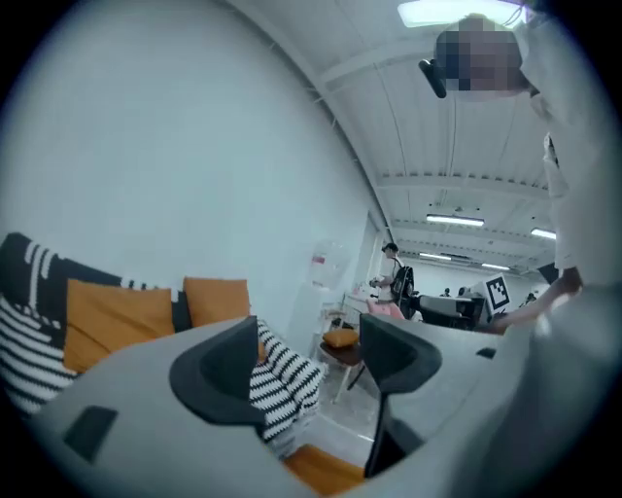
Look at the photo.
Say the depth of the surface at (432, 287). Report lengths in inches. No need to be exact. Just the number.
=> 168
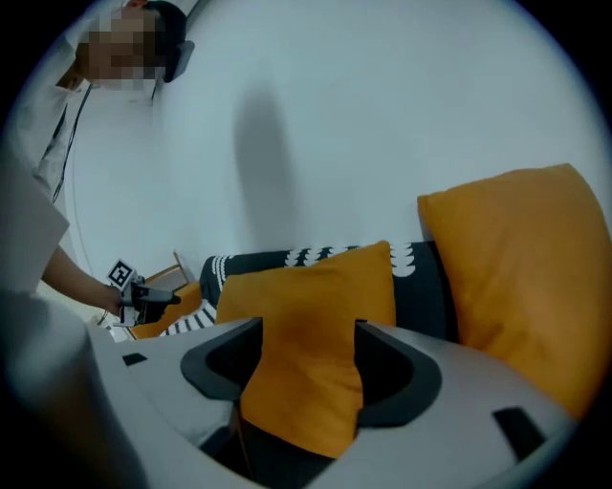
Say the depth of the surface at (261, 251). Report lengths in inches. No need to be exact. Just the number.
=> 21
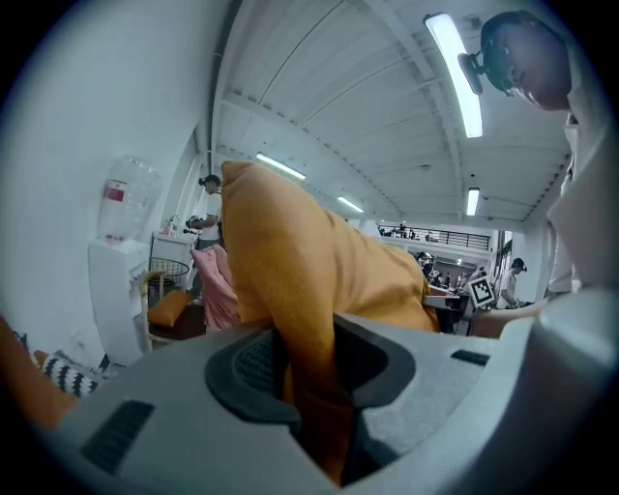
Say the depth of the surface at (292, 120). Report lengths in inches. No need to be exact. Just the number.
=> 77
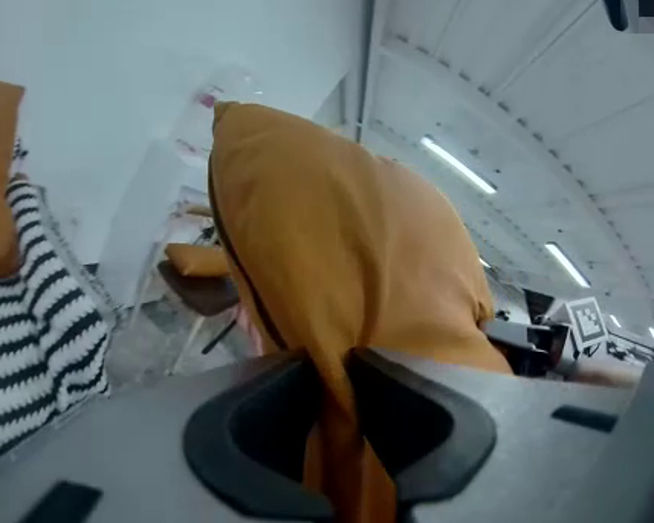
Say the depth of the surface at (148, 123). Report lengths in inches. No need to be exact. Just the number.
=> 31
